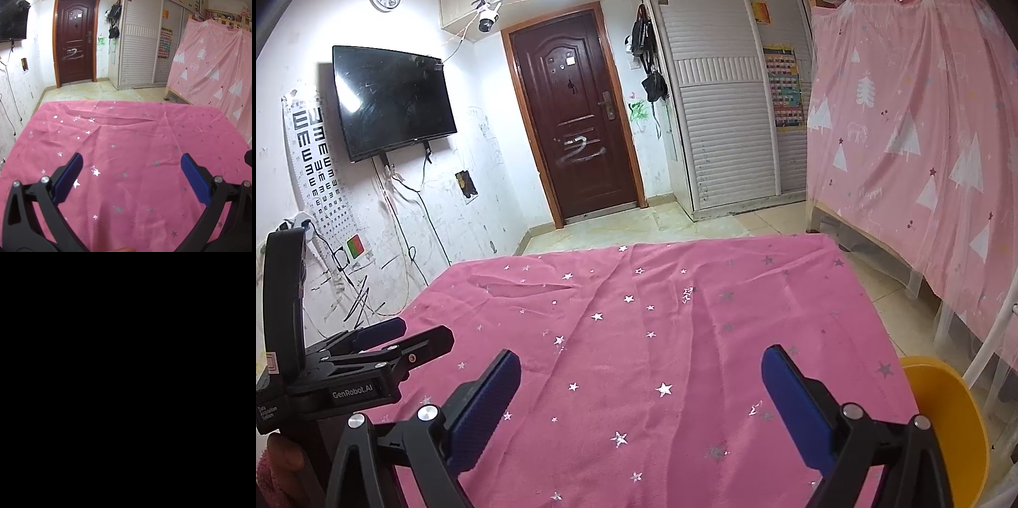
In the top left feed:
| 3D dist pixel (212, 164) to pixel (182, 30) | 2.89 m |
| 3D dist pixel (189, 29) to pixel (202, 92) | 1.04 m |
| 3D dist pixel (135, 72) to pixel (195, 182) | 2.25 m |
